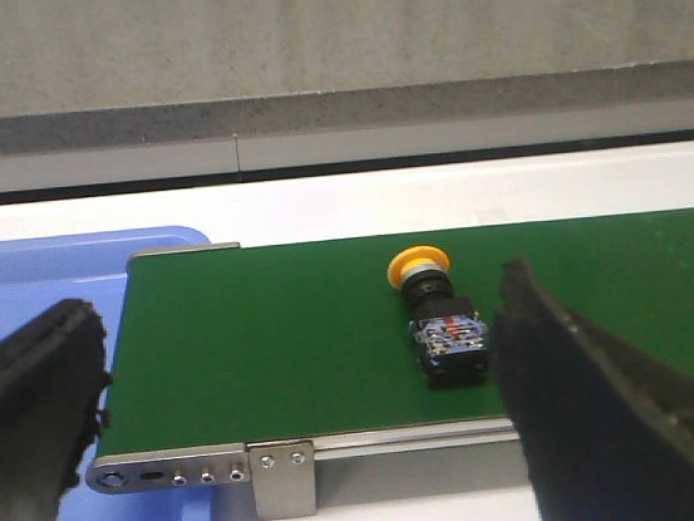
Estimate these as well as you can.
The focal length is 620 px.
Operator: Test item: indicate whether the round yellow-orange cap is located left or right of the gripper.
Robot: Right
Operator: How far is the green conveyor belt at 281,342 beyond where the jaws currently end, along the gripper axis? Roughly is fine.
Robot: About 21 cm
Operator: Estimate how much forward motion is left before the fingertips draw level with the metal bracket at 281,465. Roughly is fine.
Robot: About 16 cm
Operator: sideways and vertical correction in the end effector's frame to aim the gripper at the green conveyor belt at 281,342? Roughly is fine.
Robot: Left 1 cm and down 14 cm
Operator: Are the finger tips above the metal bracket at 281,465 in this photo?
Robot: Yes
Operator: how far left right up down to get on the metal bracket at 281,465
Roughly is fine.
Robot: Left 1 cm and down 17 cm
